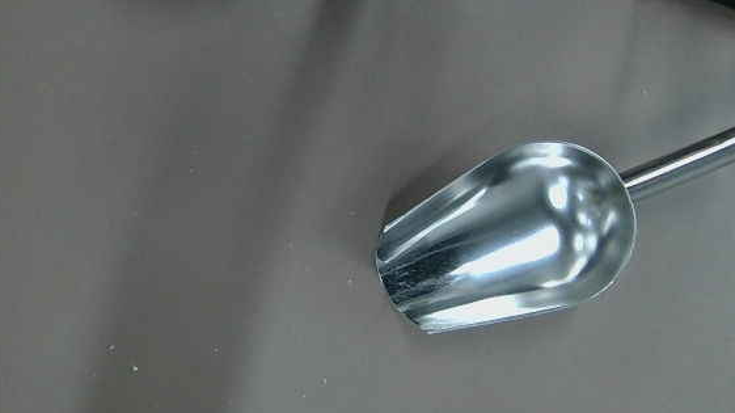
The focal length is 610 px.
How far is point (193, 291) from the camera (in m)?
0.38
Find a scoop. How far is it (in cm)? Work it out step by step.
Pixel: (526, 236)
Endpoints: (550, 141), (582, 301)
Size in the image = √((582 - 550)² + (301 - 141)²) = 163 px
Real size ≈ 9.6 cm
Depth = focal length × real size / size in the image = 610 × 9.6 / 163 = 35.9 cm
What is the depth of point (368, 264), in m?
0.38
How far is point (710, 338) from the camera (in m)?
0.38
